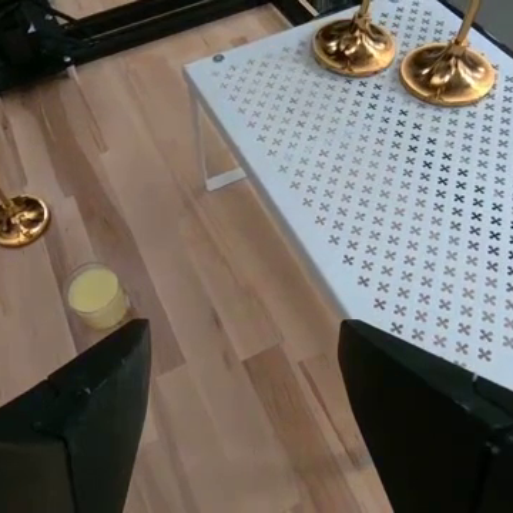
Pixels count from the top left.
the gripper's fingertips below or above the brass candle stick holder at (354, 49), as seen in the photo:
below
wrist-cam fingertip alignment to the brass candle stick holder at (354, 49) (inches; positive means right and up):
(4.0, 3.3)
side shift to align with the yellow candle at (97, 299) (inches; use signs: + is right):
-4.2
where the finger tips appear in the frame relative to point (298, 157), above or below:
below
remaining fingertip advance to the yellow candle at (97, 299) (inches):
10.6
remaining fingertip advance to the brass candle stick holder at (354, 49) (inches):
11.6
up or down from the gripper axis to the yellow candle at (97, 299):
down
